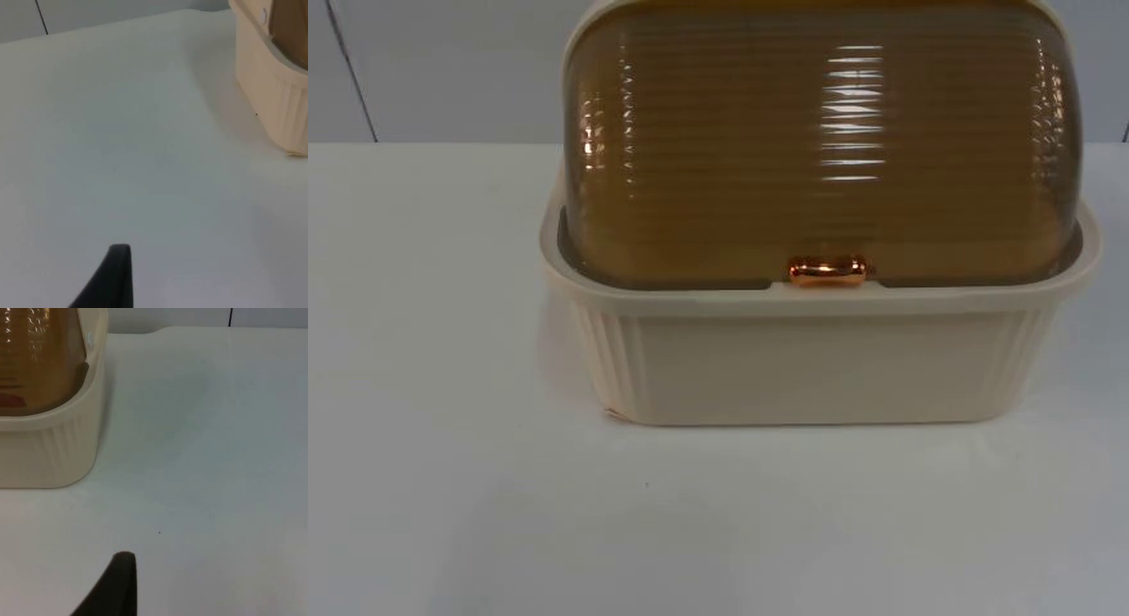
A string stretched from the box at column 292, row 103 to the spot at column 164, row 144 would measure 172 mm.
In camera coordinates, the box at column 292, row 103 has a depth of 450 mm.
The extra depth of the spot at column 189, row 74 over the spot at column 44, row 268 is 206 mm.
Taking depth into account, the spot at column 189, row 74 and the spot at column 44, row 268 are 370 mm apart.
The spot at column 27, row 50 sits 722 mm from the camera.
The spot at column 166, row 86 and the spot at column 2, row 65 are 302 mm apart.
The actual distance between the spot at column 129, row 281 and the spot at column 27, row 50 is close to 667 mm.
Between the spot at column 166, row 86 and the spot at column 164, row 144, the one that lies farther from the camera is the spot at column 166, row 86.
